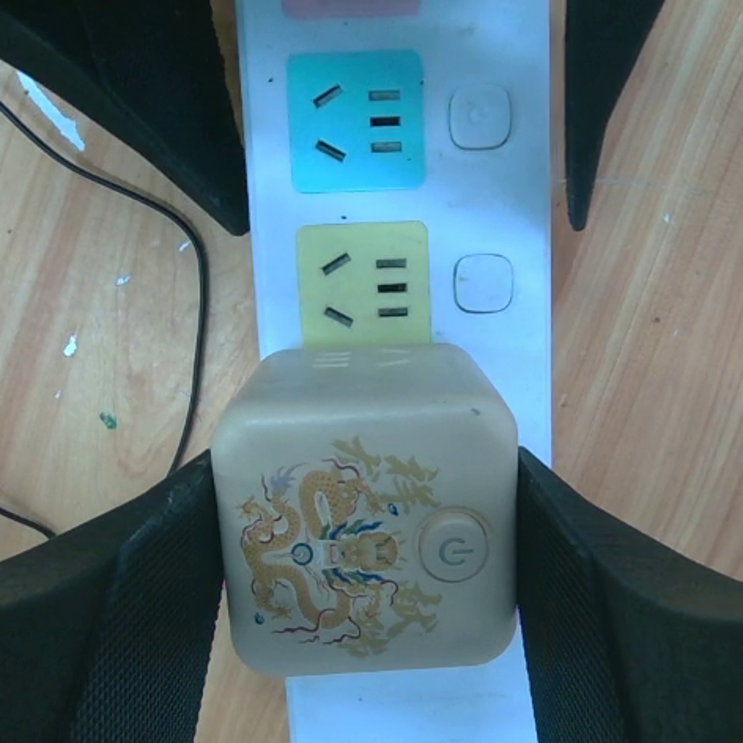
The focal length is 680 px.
Input: If the white power strip were turned to face the beige cube plug, would it be facing to the left or right in the photo?
Output: left
Input: If the picture were reflected across its vertical centre line, is the beige cube plug then to the left or right of the white power strip?
Output: right
Input: Which of the white power strip or the beige cube plug would a wiper moving upward from the image's bottom border reach sooner?
Output: the beige cube plug
Input: If you index the photo as a matrix with rows counted from the top, does the white power strip sit in an earlier row than the beige cube plug?
Output: yes
